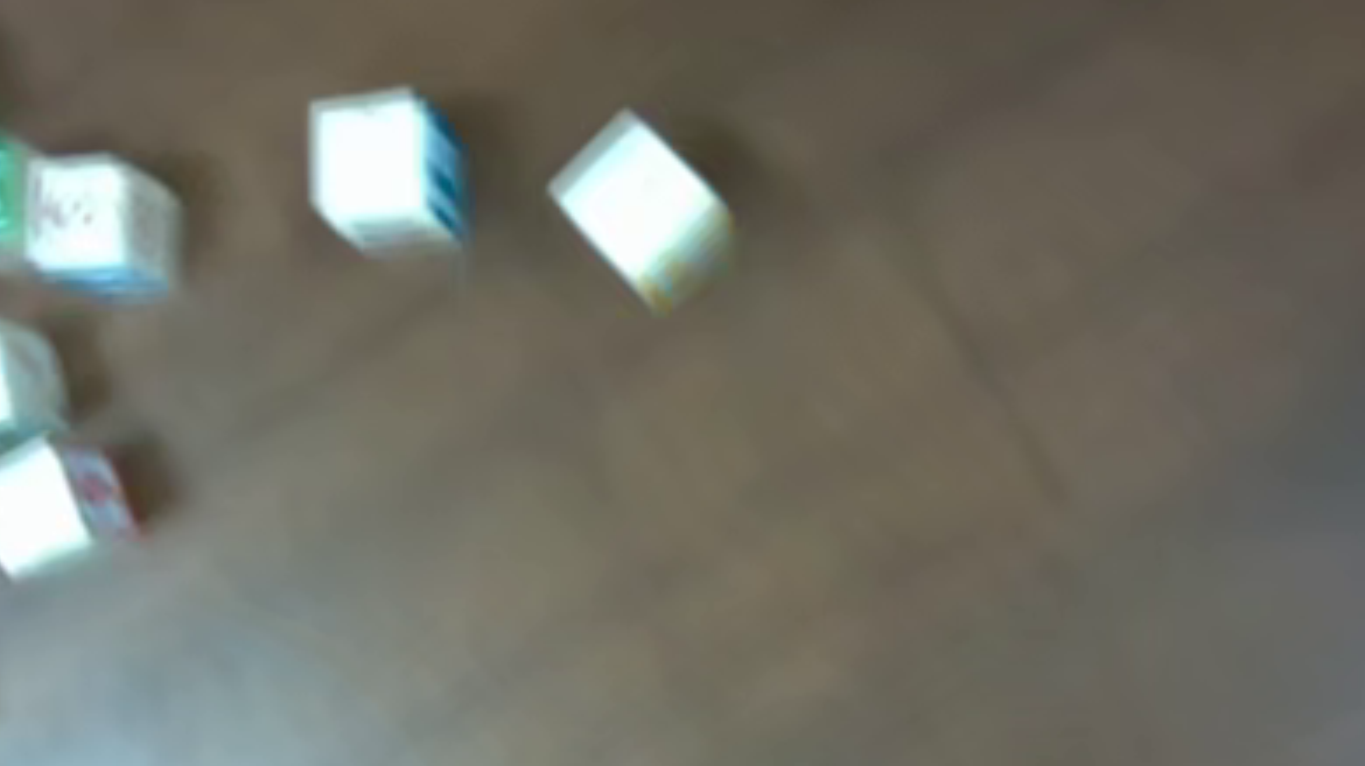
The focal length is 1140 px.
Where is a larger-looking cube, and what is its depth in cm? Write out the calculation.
Pixel: (386, 141)
Opposite edges: (311, 174), (462, 165)
Size in pixels = √((462 − 311)² + (174 − 165)²) = 151 px
True size ≈ 4.2 cm
Depth = focal length × true size ÷ size in pixels = 1140 × 4.2 ÷ 151 = 31.7 cm
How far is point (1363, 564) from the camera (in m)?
0.276
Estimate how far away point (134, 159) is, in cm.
35.9
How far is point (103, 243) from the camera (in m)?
0.328
